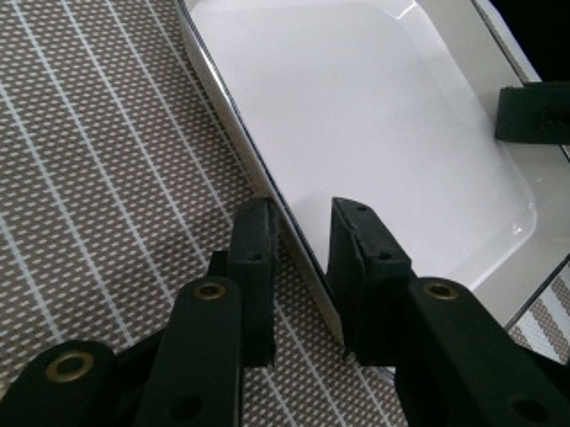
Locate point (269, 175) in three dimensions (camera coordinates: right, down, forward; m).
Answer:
(-0.004, -0.009, 0.094)

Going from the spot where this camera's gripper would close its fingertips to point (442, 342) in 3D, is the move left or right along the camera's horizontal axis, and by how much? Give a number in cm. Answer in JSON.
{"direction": "right", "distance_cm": 1.8}

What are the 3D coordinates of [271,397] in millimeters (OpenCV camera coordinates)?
(-4, 49, 102)

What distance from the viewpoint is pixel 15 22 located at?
0.102 m

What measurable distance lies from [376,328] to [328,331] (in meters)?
0.043

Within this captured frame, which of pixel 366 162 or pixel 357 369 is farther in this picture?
pixel 366 162

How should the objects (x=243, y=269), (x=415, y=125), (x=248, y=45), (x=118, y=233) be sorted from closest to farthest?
(x=243, y=269) < (x=118, y=233) < (x=248, y=45) < (x=415, y=125)

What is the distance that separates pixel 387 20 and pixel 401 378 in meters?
0.166

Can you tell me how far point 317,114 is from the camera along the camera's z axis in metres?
0.143

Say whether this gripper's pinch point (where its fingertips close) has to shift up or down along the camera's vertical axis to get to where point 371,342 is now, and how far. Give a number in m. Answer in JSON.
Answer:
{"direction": "down", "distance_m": 0.018}

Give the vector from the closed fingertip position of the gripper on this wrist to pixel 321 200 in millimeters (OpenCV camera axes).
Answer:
(6, -12, 8)

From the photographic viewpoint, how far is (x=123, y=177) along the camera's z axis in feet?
0.337

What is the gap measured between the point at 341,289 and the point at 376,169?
0.246 feet

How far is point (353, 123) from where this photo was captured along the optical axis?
0.493 ft

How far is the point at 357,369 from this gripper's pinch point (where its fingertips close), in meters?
0.043

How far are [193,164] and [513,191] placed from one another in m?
0.155

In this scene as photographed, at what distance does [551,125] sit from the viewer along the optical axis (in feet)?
0.551

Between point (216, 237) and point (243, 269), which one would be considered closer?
point (243, 269)

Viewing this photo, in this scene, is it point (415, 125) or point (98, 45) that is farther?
point (415, 125)

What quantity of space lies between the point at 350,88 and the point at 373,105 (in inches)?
0.48

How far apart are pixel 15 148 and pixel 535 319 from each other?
0.195 meters

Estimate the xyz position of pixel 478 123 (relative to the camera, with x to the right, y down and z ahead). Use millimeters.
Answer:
(94, -44, 192)

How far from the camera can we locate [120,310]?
0.092 m

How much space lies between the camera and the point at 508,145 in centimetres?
19.3

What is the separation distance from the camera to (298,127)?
13.7cm

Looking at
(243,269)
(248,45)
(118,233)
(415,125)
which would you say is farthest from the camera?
(415,125)

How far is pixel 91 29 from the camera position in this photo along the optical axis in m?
0.112
